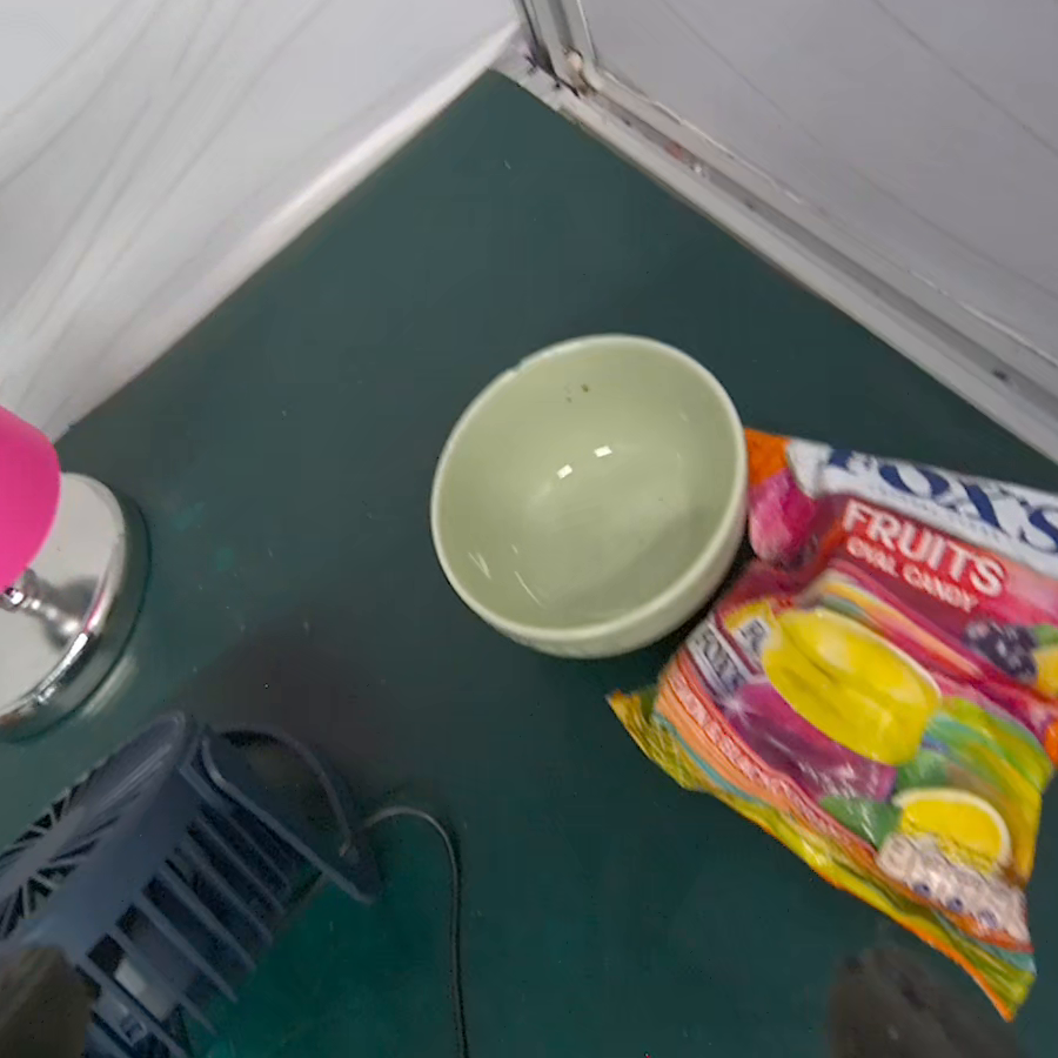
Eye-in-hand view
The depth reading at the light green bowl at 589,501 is 34.0 cm.
